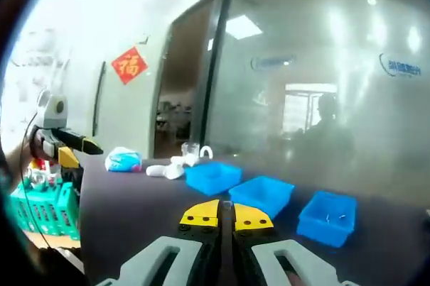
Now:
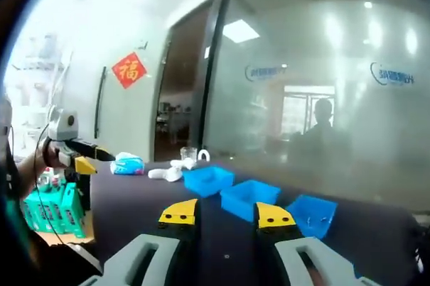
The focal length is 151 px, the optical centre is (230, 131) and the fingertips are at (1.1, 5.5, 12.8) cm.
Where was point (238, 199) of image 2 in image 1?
[249, 197]
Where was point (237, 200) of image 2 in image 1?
[247, 198]
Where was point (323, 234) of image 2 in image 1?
[347, 232]
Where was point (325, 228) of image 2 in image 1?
[349, 226]
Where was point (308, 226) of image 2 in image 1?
[329, 225]
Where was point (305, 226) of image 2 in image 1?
[325, 224]
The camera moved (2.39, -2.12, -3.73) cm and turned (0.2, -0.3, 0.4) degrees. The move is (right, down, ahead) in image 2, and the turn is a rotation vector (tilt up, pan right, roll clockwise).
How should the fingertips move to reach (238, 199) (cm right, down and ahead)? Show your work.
In image 1: (249, 197)
Lens distortion: too large to triangulate
Depth by eye ≈ 35.8 cm
Right of the camera ≈ 2.1 cm
Down from the camera ≈ 17.4 cm
From the fingertips = (right, down, depth) - fingertips = (2.1, 17.4, 35.8) - (1.1, 5.5, 12.8) = (1.0, 11.9, 23.0) cm
Between the fingers? no
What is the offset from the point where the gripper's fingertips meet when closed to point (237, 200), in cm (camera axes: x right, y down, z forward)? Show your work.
In image 1: (247, 198)
Lens distortion: too large to triangulate
Depth by eye ≈ 35.7 cm
Right of the camera ≈ 1.7 cm
Down from the camera ≈ 17.5 cm
From the fingertips = (right, down, depth) - fingertips = (1.7, 17.5, 35.7) - (1.1, 5.5, 12.8) = (0.6, 12.0, 22.9) cm
Between the fingers? no
